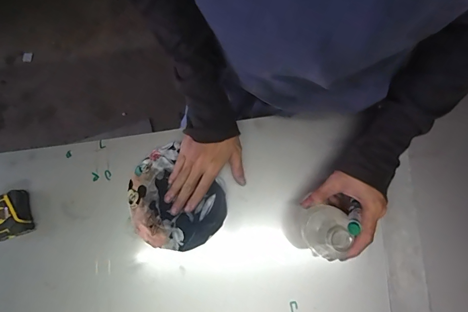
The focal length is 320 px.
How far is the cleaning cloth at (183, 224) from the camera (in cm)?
53.9
